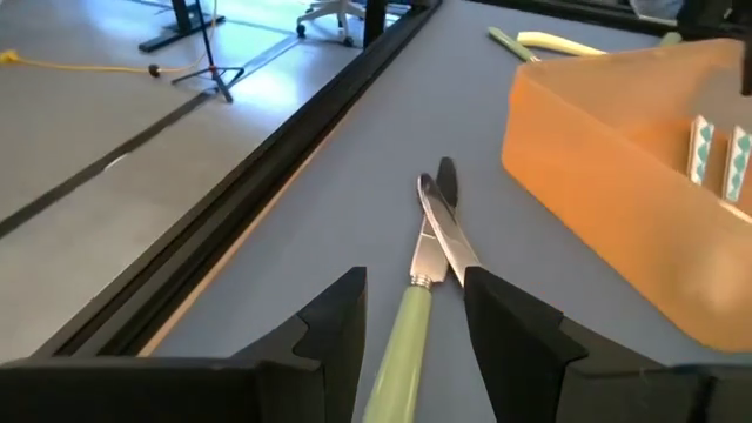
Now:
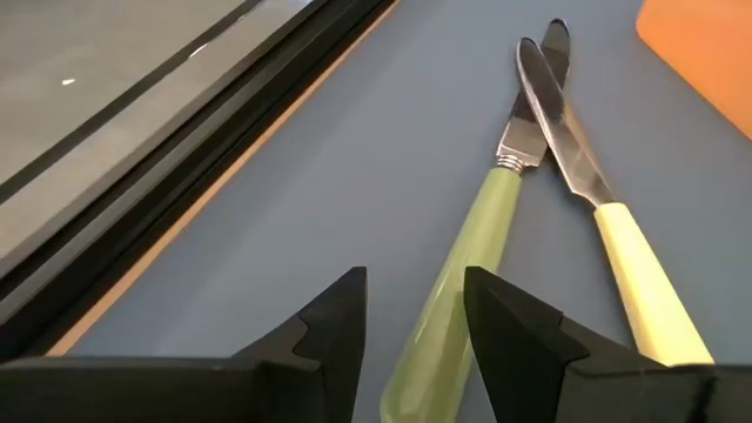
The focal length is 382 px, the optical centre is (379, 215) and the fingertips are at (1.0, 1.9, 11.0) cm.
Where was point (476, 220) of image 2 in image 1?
[400, 333]
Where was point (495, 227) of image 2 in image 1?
[414, 340]
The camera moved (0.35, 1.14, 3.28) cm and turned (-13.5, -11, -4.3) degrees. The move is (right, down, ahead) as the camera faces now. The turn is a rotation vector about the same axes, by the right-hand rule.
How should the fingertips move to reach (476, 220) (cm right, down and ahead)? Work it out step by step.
Same point in image 1: (400, 333)
Lens distortion: small
Without the rotation = (400, 333) rotated by (13.5, 11, 4.3) degrees = (467, 245)
Shift in y = 245 − 220 = 25 px
Pixels from centre = 245 − 215 = 30 px
Depth = (focal length × move down − pixels from centre × move ahead) / shift = (382 × 1.14 − 30 × 3.28) / 25 = (435.48 − 98.4) / 25 = 337.08 / 25 = 13.5 cm
Right of the camera = (x − centre x) × depth / focal length = (476 − 379) × 13.5 / 382 = 3.4 cm
Down from the camera = (y − centre y) × depth / focal length = (220 − 215) × 13.5 / 382 = 0.2 cm
From the fingertips = (right, down, depth) − fingertips = (3.4, 0.2, 13.5) − (1.0, 1.9, 11.0) = (2.4, -1.7, 2.5) cm
Between the fingers? no
